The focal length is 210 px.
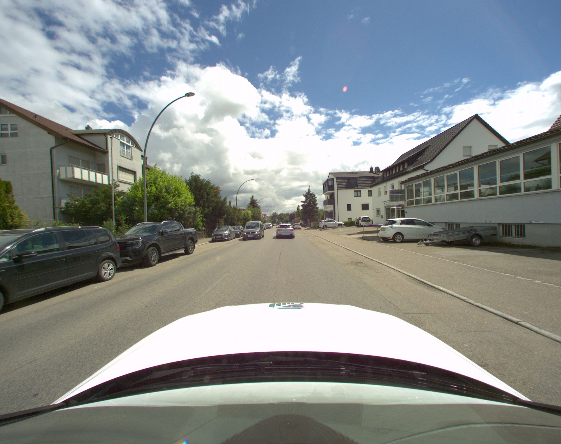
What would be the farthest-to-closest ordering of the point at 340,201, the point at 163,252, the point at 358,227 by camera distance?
the point at 340,201
the point at 358,227
the point at 163,252

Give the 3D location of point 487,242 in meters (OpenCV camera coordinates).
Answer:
(10.99, 1.09, 11.15)

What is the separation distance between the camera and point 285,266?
25.0 ft

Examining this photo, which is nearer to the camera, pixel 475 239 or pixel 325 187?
pixel 475 239

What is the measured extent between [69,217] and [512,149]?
31.5m

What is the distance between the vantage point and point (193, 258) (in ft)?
32.8

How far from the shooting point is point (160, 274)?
6.97 m

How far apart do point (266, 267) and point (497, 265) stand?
22.3 ft

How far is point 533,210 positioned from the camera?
30.0 feet

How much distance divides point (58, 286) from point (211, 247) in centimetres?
1003

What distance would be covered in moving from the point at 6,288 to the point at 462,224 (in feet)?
60.9

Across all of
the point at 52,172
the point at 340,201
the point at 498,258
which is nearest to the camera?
the point at 498,258

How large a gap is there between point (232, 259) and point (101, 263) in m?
4.36

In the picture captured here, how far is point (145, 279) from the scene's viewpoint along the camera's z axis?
6.38 m

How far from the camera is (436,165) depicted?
23593 mm

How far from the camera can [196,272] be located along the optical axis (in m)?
6.84

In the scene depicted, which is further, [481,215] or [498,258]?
[481,215]

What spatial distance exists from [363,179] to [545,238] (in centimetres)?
3746

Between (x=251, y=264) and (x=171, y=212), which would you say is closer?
(x=251, y=264)

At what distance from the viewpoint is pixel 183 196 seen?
2037cm

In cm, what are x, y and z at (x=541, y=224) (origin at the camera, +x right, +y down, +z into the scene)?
(1111, 12, 892)

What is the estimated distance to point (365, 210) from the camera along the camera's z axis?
4387cm

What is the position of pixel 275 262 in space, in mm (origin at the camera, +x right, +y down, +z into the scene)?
(-205, 1542, 8156)
